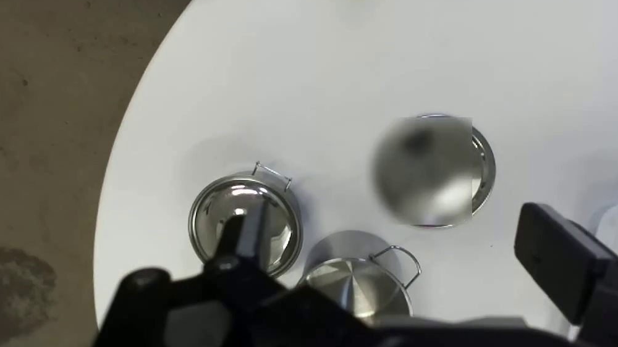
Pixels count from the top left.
Measured from the camera, the farther of the point at 124,289 and the lid near 435,172 is the lid near 435,172.
Measured from the camera, the farther of the point at 114,205 and the point at 41,144 is the point at 41,144.
Measured from the camera, the farther of the point at 175,103 and the point at 57,278 is the point at 57,278.
The z-distance from the camera to the point at 143,92 is 16 in.
The z-distance from the camera to the point at 502,258 is 16 in.
